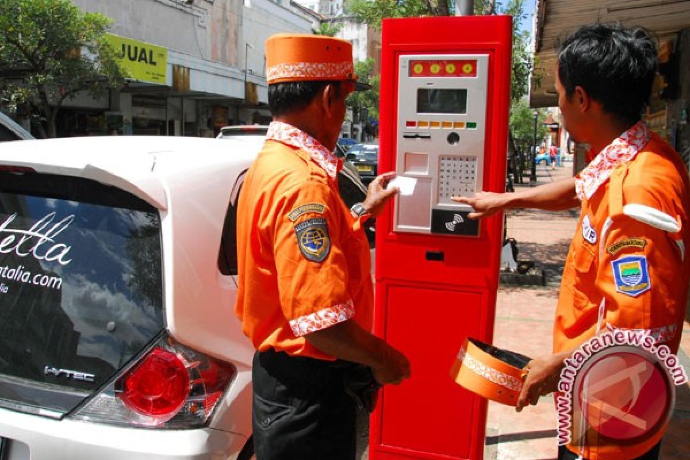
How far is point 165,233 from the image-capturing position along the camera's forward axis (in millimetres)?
2160

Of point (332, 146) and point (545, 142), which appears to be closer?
point (332, 146)

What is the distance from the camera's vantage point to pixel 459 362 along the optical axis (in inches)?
87.4

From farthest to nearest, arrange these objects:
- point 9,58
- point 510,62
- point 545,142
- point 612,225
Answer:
point 545,142 → point 9,58 → point 510,62 → point 612,225

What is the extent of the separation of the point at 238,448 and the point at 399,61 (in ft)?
6.10

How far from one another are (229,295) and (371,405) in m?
0.75

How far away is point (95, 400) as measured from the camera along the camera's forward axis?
80.3 inches

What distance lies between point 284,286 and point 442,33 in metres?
1.68

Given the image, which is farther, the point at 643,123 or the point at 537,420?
the point at 537,420

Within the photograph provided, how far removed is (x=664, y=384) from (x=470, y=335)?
4.71ft

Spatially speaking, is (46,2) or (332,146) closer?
(332,146)

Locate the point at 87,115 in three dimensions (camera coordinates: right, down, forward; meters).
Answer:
(-8.32, -3.70, 19.70)

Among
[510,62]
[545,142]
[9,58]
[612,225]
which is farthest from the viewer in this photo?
[545,142]

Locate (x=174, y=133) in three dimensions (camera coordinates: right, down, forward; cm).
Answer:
(-688, -391, 2462)

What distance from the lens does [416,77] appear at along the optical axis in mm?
2893

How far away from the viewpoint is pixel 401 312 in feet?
10.2

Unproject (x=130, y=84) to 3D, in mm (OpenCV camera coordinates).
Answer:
(-6672, -4541, 19016)

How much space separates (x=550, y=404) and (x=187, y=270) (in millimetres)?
3020

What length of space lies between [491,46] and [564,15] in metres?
4.09

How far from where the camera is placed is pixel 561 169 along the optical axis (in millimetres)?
43344

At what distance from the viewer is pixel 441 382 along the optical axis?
10.1 ft

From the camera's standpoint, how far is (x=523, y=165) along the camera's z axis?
93.0ft

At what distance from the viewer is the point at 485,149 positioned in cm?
285
